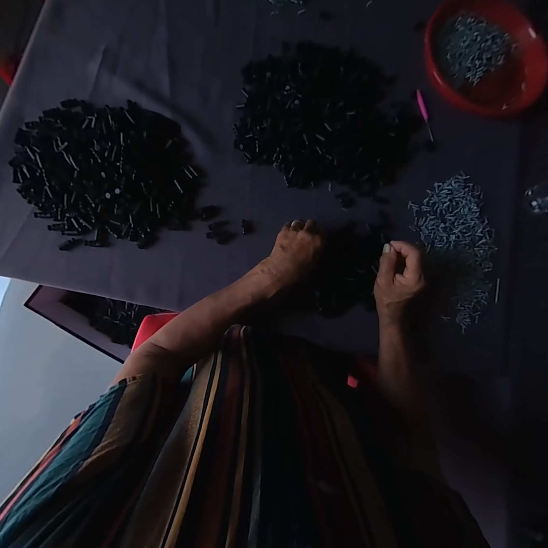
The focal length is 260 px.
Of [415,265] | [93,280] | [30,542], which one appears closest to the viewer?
[30,542]

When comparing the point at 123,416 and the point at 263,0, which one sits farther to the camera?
the point at 263,0

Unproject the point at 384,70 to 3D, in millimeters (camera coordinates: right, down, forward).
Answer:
(205, -378, 483)

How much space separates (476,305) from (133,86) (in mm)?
705

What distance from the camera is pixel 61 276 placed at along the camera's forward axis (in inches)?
15.59

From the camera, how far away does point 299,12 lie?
19.21 inches

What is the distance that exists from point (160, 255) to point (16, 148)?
27.2 cm

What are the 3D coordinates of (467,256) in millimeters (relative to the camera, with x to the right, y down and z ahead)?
(349, -32, 467)

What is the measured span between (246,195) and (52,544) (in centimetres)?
41.3

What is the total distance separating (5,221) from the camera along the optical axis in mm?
398

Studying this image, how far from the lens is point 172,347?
0.332m

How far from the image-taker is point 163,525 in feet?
0.505

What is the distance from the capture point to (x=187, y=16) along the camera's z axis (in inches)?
18.25

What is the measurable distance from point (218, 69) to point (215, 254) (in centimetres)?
33.0

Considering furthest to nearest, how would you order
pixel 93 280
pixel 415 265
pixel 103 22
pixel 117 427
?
pixel 103 22 → pixel 93 280 → pixel 415 265 → pixel 117 427

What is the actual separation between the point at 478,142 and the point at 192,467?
0.677 m

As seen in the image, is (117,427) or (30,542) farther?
(117,427)

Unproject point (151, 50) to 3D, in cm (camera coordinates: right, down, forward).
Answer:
(-21.3, -39.1, 45.4)

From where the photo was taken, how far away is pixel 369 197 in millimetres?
461

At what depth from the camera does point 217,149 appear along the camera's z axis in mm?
441

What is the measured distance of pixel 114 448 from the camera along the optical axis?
0.193 metres

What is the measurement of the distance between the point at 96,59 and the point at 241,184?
1.062 ft

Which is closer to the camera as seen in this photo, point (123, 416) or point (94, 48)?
point (123, 416)
